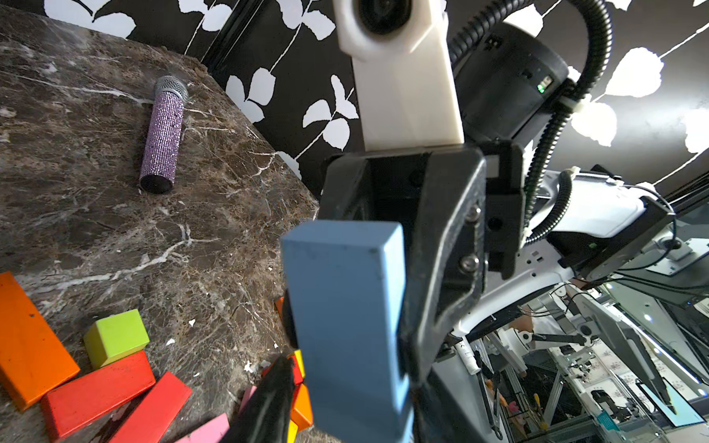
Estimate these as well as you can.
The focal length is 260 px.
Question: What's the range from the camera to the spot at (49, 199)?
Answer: 0.248 m

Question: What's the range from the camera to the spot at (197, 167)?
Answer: 0.431 m

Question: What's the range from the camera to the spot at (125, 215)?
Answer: 0.297 m

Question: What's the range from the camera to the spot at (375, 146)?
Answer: 0.137 m

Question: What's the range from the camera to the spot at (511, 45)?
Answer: 0.158 m

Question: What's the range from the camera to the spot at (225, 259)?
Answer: 0.372 m

